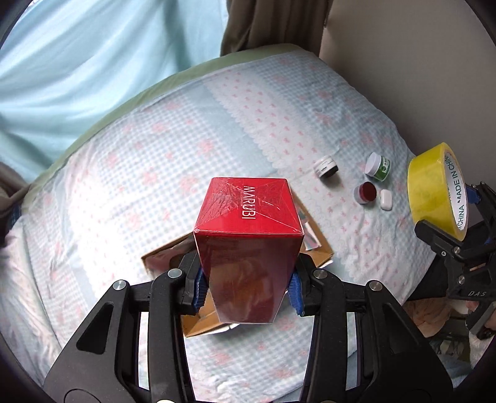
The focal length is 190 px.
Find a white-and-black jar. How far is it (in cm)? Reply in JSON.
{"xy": [325, 169], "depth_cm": 42.6}
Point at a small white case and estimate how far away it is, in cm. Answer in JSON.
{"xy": [386, 200], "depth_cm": 43.3}
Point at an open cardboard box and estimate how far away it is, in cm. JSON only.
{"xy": [321, 248], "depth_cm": 33.8}
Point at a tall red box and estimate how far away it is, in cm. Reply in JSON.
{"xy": [248, 217], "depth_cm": 7.9}
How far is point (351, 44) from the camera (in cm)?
58.1
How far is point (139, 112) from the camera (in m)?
0.51
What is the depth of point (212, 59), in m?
0.61
